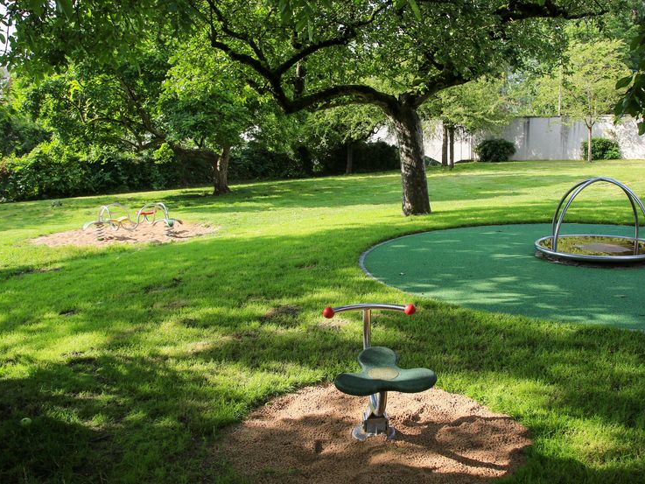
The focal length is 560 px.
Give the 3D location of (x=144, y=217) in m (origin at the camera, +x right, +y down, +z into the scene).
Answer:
(-3.95, -0.55, 12.71)

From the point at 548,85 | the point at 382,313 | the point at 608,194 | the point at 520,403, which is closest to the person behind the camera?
the point at 520,403

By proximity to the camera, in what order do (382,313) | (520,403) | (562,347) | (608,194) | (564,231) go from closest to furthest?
(520,403) < (562,347) < (382,313) < (564,231) < (608,194)

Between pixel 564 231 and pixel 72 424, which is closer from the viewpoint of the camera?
pixel 72 424

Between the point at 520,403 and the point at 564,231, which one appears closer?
the point at 520,403

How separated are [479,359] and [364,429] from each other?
131cm

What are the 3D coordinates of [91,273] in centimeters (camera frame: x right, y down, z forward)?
(-314, 43, 782)

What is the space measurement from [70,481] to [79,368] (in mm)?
1587

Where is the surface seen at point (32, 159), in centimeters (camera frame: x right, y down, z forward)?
(-1074, -306, 2145)

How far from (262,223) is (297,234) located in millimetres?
3035

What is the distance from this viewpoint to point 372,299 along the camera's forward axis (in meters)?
5.52

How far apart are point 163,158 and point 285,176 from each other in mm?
9982

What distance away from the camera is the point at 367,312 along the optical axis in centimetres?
326

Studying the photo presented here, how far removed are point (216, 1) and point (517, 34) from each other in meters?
5.17

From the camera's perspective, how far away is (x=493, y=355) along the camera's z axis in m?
4.12

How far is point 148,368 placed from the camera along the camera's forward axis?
424cm

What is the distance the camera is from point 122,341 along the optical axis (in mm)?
4850

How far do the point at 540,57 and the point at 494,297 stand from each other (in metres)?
6.46

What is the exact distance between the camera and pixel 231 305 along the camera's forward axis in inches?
225

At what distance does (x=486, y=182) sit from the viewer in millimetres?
21813

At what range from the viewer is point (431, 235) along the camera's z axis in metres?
9.08

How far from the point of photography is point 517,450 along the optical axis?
2923 millimetres

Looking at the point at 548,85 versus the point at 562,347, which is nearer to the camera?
the point at 562,347
